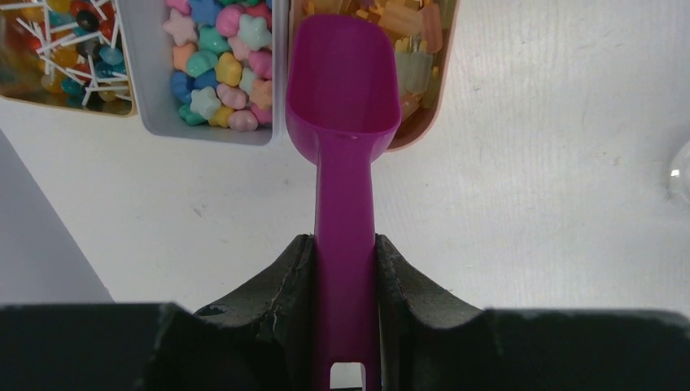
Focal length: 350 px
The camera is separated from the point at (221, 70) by twenty-five centimetres.
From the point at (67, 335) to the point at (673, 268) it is forty centimetres.
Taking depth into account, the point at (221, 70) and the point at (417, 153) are sixteen centimetres apart.
